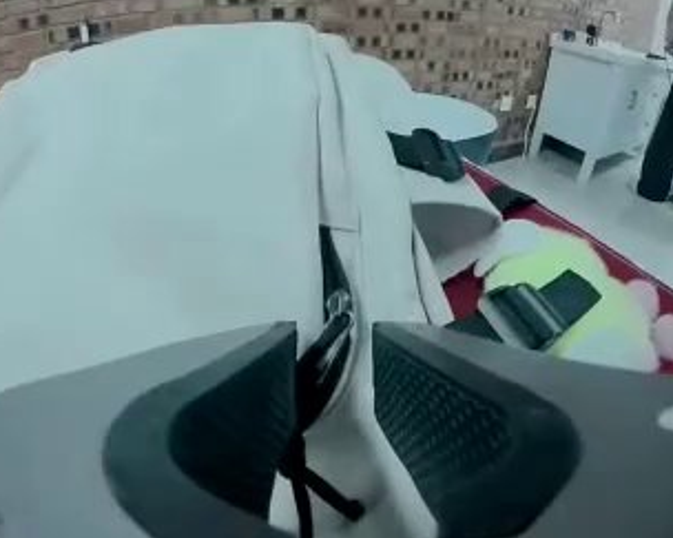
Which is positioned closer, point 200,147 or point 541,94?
point 200,147

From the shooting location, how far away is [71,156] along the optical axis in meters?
0.138

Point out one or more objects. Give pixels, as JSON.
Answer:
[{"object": "thin black cord", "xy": [304, 483]}]

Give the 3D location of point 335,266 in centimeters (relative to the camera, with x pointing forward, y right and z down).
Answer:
(13.5, 0.0, -0.1)

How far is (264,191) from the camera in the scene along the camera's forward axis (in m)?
0.139

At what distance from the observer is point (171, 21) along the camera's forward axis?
2.708 ft

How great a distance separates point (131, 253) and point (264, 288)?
61mm

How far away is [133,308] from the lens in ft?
0.426

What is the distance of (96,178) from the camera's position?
0.136 m

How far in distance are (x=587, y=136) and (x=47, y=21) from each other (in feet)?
8.659

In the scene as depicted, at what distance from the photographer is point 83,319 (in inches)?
5.05

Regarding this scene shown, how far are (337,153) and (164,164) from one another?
8.1 cm

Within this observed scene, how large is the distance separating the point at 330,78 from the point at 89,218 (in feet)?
0.501

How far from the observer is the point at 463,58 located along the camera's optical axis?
4.408ft

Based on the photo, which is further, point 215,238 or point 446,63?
point 446,63

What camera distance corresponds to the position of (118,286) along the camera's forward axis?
0.130 meters

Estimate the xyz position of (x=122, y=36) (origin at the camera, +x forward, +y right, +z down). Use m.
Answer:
(0.800, -0.727, -0.719)

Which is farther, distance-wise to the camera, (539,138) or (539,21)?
(539,138)
